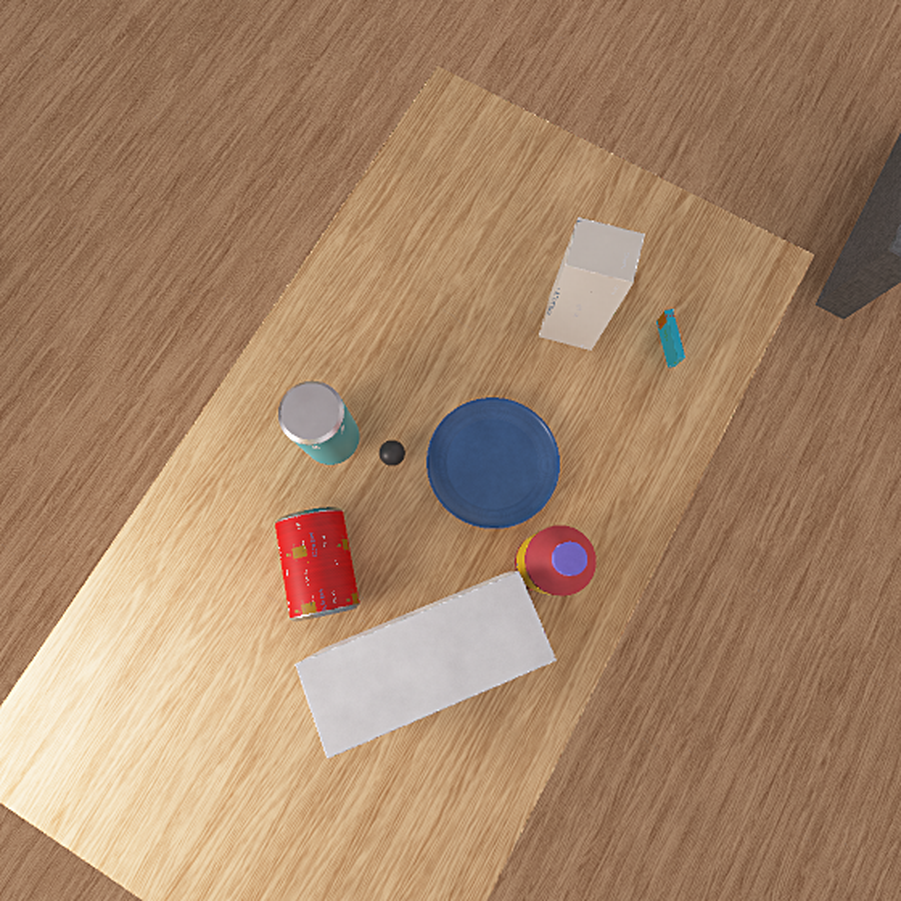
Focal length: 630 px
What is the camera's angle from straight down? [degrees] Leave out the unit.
11

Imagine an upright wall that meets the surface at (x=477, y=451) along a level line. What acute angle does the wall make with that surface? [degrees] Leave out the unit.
90

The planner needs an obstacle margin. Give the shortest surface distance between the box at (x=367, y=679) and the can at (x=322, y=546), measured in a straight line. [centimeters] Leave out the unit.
2.6

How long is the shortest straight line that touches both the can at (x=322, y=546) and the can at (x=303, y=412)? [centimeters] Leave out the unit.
5.5

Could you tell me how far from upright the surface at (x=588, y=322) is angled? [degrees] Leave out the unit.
0

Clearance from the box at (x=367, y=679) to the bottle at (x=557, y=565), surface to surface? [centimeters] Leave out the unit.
1.1

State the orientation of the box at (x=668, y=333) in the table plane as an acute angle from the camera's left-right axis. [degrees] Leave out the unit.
80

